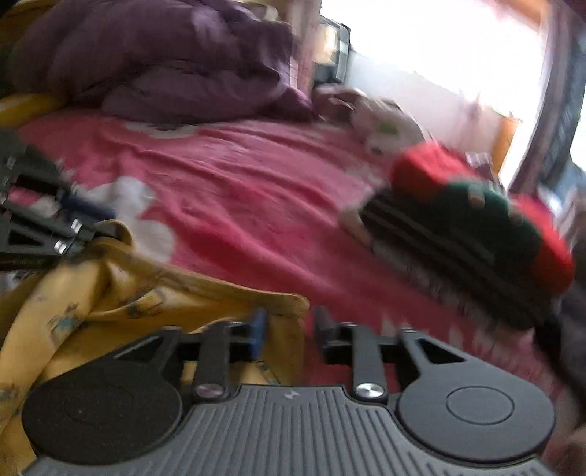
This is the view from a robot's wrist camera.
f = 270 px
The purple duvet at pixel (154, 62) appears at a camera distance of 18.1 in.
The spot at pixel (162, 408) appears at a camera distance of 1.8 in.
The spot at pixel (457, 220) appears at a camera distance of 7.5 in.
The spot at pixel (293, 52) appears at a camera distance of 22.7 in.
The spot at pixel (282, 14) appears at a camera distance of 58.4 in.
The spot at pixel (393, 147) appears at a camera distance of 19.6 in.
